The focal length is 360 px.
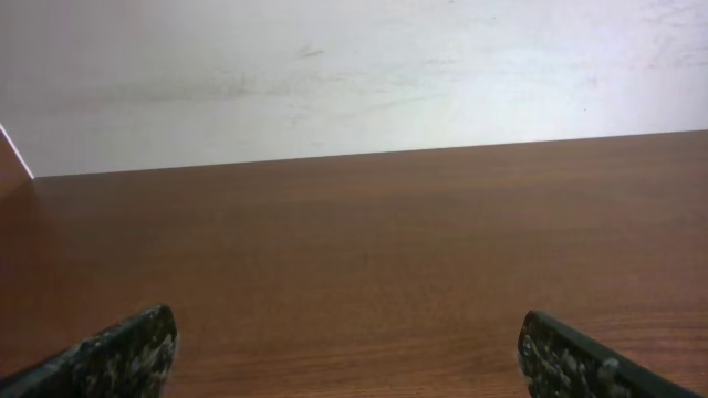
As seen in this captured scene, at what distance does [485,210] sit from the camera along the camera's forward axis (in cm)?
45.2

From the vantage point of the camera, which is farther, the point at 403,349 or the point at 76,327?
the point at 76,327

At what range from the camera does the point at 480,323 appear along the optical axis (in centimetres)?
30.3

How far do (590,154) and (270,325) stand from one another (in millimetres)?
548

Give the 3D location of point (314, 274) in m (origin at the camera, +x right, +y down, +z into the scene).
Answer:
(-0.041, 0.077, 0.371)

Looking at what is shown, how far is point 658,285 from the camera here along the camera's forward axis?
0.33 metres

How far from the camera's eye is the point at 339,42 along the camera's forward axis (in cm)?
54.4

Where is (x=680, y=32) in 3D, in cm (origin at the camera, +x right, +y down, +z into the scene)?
(49.9, -25.6, 54.6)

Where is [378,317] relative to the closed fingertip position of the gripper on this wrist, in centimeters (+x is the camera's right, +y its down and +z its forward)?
(2.2, 7.0, 22.0)

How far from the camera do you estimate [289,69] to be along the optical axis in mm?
561

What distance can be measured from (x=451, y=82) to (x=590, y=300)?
1.264 ft

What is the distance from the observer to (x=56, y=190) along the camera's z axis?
590mm

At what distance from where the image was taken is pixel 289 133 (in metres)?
0.61

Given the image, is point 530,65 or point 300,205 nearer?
point 300,205

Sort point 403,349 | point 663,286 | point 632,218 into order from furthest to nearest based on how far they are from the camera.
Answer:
point 632,218, point 663,286, point 403,349

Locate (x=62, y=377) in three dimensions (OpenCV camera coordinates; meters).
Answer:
(-0.048, 0.029, 0.058)

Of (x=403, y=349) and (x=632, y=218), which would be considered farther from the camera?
(x=632, y=218)

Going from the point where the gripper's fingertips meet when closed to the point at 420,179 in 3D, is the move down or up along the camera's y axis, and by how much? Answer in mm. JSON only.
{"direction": "up", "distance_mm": 64}

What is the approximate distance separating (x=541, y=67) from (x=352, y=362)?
21.05 inches

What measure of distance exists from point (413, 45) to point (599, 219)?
351 millimetres

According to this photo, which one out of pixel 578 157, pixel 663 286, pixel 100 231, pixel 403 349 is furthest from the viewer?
pixel 578 157

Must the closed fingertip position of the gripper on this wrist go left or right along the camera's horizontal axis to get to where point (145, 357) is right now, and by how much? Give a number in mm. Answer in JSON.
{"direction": "left", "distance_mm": 46}

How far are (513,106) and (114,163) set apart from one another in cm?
70.0

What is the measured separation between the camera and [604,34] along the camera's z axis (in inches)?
21.44

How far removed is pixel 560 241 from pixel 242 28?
0.51 m

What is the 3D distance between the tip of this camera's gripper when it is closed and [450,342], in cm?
22.4

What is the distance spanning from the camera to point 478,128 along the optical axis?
616 millimetres
